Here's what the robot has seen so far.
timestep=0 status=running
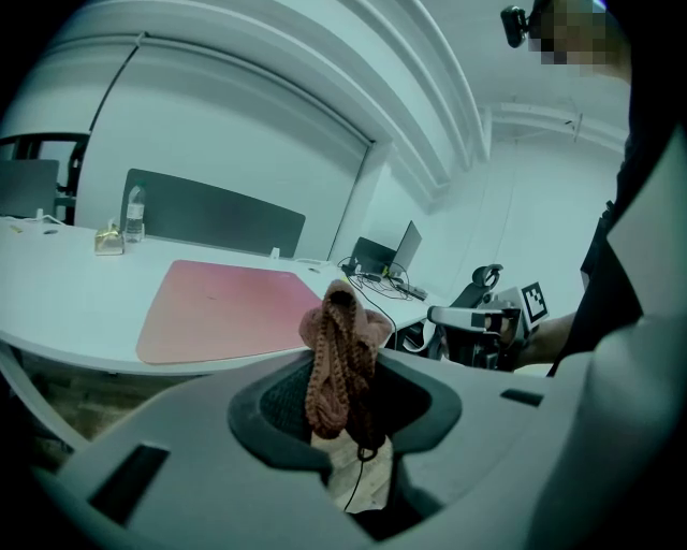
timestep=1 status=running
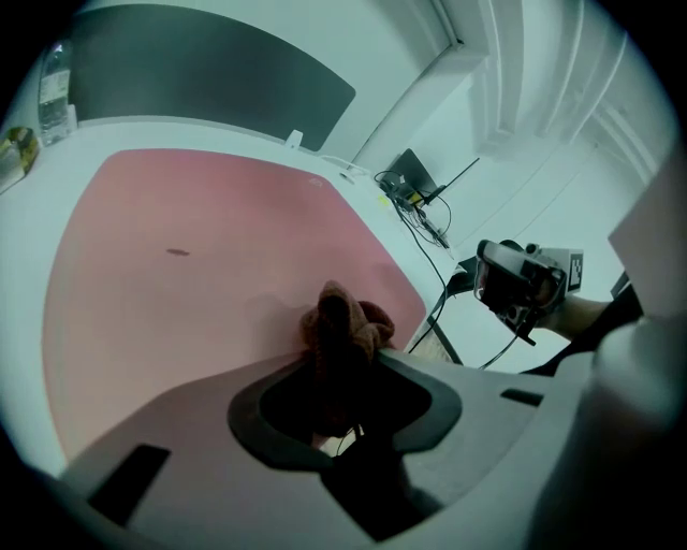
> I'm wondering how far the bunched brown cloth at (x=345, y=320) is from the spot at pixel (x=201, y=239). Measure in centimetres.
14.7 cm
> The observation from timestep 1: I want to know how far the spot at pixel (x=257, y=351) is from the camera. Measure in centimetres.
10.2 cm
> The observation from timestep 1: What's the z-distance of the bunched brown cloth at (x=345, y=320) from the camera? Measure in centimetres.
8.8 cm
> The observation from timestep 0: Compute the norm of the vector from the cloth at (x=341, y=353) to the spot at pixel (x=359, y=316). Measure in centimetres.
2.6 cm
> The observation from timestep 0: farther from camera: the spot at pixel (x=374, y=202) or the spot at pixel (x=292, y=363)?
the spot at pixel (x=374, y=202)
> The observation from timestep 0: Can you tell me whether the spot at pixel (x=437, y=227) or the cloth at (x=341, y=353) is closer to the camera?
the cloth at (x=341, y=353)
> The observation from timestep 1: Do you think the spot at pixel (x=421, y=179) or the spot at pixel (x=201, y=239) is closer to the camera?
the spot at pixel (x=201, y=239)
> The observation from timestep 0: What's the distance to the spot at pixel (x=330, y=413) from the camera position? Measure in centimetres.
7.9 cm
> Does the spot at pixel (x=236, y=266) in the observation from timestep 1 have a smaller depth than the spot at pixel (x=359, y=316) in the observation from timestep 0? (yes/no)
no
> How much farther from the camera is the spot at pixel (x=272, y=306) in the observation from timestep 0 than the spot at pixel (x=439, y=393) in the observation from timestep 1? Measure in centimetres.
34.0 cm
